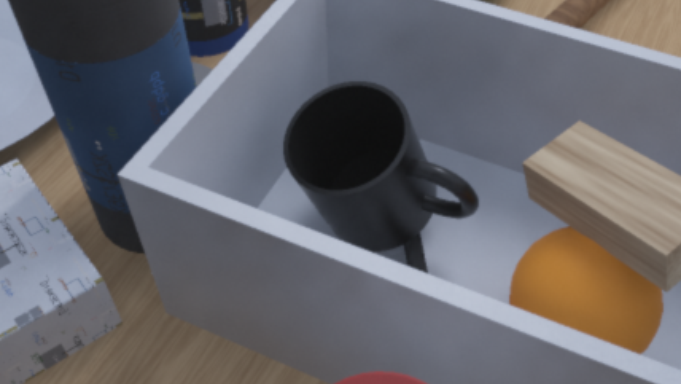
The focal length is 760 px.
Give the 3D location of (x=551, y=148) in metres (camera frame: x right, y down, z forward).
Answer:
(0.111, -0.022, 0.394)

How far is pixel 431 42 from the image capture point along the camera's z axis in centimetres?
46.5

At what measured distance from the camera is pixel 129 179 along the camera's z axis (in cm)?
35.3

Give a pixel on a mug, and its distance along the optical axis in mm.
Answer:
(355, 153), 488 mm

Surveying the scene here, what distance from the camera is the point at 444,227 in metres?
0.480

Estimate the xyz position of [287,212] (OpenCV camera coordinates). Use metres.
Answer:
(-0.033, 0.013, 0.490)

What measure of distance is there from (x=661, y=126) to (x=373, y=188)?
0.576 ft

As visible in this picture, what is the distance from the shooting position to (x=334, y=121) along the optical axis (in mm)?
455

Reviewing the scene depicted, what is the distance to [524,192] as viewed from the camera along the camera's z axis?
0.498m

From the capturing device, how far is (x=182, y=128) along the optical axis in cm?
37.4

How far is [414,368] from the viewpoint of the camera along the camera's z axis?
14.19 inches

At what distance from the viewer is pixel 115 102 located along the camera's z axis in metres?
0.380

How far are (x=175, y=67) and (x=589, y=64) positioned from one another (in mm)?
227
